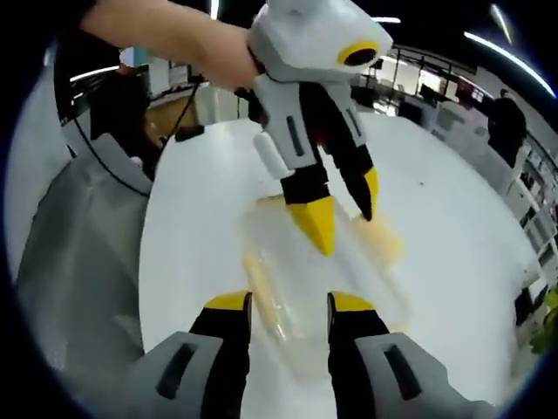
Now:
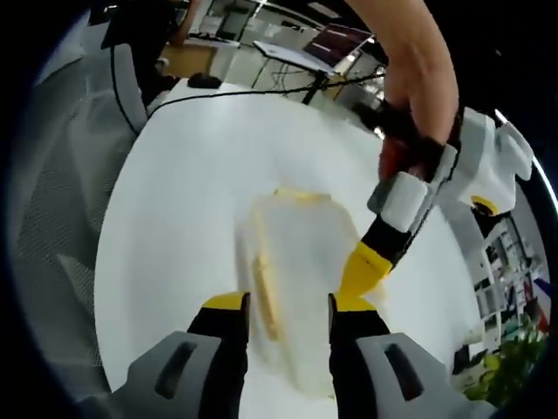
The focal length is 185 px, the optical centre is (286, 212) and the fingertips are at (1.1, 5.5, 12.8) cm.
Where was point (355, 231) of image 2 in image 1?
[346, 213]
